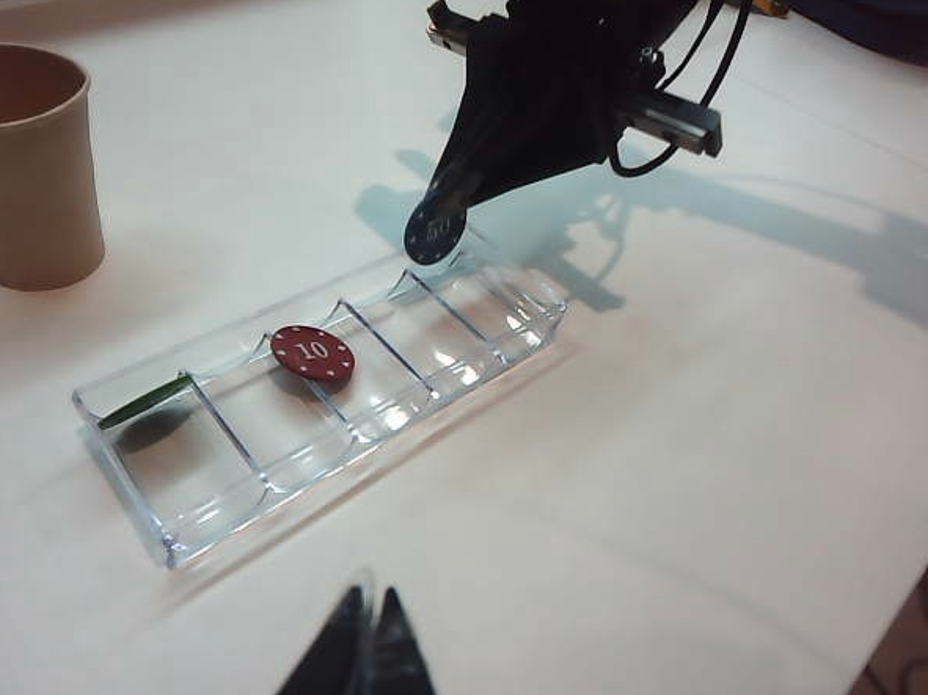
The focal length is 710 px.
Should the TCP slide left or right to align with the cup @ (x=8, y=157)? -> Left
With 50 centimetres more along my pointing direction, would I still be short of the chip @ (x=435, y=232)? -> No
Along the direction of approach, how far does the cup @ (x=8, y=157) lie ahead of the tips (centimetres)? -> 21.6 centimetres
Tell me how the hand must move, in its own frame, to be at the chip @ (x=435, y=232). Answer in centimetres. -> 0.5 centimetres to the right, 4.7 centimetres down and 26.4 centimetres forward
